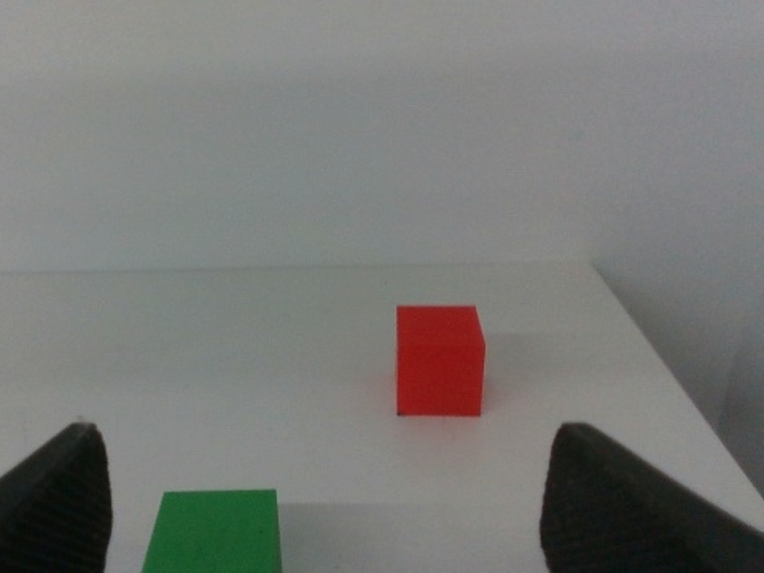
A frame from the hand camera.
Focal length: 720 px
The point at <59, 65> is 17.1 cm above the work surface.
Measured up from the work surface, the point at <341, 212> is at 4.4 cm.
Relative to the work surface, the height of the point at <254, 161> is 9.1 cm.
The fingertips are 19.0 cm off the work surface.
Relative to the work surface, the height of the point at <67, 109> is 13.7 cm.
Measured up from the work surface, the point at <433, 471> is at 0.0 cm.
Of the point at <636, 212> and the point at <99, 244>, the point at <99, 244> is lower.
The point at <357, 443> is 0.0 cm above the work surface.
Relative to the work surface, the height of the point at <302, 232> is 2.6 cm.
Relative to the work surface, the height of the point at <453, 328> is 5.1 cm.
